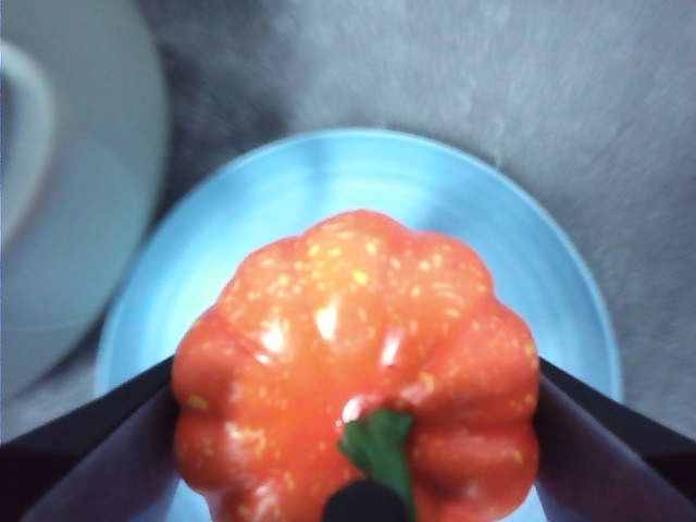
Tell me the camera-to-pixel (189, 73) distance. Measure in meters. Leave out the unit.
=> 0.253
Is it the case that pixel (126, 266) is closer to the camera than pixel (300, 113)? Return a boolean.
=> true
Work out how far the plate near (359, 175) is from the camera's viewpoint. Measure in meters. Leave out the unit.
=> 0.219
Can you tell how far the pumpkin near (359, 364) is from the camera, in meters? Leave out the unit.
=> 0.090
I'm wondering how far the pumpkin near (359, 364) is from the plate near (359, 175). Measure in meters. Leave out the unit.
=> 0.141
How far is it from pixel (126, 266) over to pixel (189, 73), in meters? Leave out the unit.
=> 0.110
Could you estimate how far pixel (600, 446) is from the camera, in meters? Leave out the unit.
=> 0.090
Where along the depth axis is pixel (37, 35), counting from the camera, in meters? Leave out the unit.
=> 0.139
